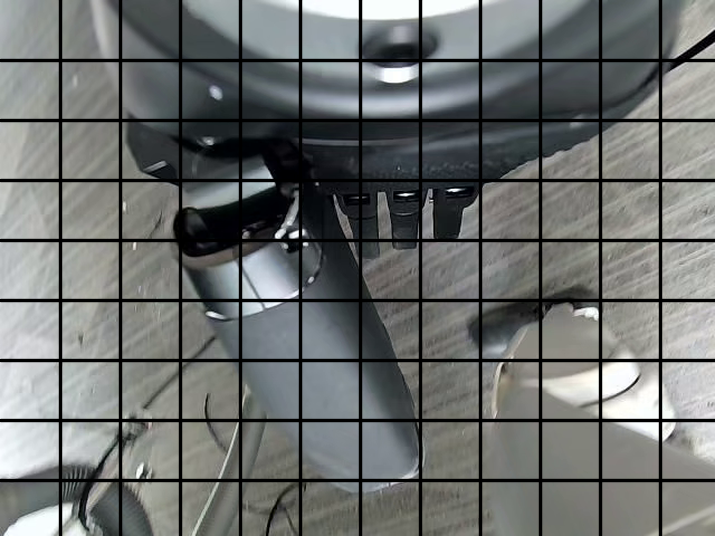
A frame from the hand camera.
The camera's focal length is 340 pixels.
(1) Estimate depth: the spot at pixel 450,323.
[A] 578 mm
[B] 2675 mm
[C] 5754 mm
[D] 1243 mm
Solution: [A] 578 mm
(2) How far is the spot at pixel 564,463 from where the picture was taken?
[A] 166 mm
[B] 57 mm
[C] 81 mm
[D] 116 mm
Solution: [A] 166 mm
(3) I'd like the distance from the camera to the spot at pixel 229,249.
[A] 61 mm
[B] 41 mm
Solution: [A] 61 mm
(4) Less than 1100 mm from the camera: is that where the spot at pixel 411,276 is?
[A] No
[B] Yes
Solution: [B] Yes
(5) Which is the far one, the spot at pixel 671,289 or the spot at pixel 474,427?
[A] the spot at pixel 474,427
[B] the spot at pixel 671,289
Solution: [A] the spot at pixel 474,427
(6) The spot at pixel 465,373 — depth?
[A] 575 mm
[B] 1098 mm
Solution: [A] 575 mm
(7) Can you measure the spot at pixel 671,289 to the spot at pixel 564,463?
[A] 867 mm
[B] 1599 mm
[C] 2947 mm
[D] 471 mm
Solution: [D] 471 mm
